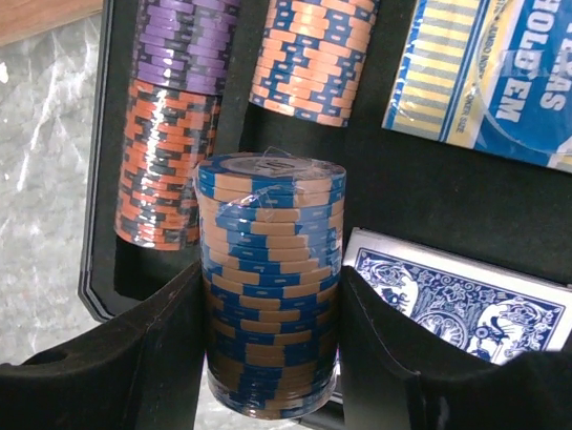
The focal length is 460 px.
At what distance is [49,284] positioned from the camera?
29.6 cm

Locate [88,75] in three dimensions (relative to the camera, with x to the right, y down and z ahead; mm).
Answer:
(-108, -77, 250)

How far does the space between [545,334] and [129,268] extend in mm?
188

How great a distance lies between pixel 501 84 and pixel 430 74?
0.075 feet

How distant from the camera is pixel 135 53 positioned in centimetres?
17.5

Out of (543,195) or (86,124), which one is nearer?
(543,195)

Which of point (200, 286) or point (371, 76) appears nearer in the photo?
point (200, 286)

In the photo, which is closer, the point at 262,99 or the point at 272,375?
the point at 272,375

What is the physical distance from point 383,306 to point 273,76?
0.10 meters

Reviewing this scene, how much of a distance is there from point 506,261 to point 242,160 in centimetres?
11.3

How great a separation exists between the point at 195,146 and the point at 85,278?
0.310 ft

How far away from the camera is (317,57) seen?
0.510 ft

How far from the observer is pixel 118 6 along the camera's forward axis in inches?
7.25

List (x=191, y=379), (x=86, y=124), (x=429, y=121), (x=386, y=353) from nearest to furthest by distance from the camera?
(x=386, y=353), (x=191, y=379), (x=429, y=121), (x=86, y=124)

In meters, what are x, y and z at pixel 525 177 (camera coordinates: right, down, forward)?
(0.088, -0.014, 0.166)

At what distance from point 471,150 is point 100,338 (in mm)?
140

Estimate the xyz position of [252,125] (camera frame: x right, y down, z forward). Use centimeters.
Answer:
(-1.4, -3.7, 18.7)

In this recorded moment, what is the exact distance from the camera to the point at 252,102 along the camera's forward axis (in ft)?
0.56

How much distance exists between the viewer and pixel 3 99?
266mm

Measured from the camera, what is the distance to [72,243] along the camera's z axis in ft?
0.93

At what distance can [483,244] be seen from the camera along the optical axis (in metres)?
0.17

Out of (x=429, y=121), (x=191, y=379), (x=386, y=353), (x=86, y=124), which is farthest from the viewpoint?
(x=86, y=124)

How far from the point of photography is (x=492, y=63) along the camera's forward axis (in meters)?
0.15
